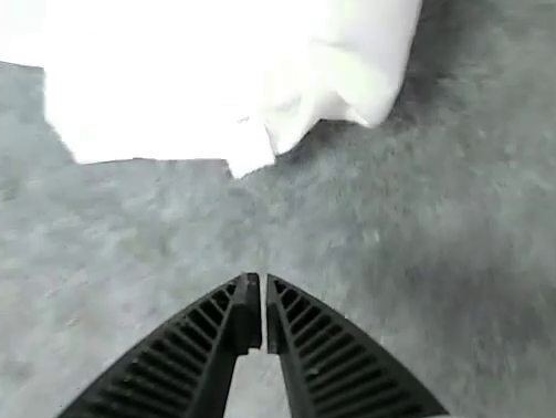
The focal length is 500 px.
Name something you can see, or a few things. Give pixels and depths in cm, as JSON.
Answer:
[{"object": "grey felt-covered table", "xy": [514, 225], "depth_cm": 17.5}, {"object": "crumpled white cloth shirt", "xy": [213, 45], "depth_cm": 16.9}]

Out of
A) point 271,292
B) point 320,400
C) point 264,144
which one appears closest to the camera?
point 320,400

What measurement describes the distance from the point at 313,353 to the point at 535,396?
13.0cm

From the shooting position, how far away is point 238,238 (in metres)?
0.18

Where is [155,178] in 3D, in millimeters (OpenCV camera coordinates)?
(-44, -11, 179)

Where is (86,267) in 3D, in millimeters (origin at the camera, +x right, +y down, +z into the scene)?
(-70, 21, 186)

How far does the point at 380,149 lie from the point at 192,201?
0.224 feet

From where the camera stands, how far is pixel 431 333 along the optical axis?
0.18m

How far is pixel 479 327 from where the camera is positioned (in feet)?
0.60

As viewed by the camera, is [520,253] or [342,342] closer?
[342,342]

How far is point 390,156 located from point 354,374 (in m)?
0.10

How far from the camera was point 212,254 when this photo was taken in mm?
183

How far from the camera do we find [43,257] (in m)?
0.19

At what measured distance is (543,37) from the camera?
16.3 centimetres

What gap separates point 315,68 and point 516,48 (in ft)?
0.22

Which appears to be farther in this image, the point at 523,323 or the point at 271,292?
the point at 523,323

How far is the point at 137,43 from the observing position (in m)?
0.17

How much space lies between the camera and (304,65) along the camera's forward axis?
6.43 inches
